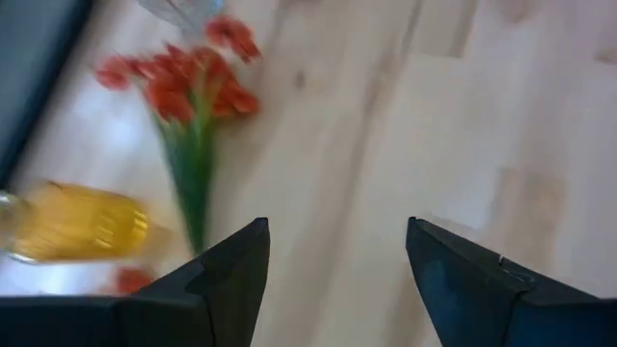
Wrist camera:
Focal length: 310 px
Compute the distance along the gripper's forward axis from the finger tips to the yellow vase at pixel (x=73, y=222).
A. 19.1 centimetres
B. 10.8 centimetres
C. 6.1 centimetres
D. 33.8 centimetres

B.

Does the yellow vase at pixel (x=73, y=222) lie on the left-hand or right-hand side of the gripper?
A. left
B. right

A.

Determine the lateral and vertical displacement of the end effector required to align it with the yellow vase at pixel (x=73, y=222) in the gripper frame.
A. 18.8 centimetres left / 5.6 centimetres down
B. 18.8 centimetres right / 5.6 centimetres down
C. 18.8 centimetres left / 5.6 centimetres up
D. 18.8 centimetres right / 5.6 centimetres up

A.

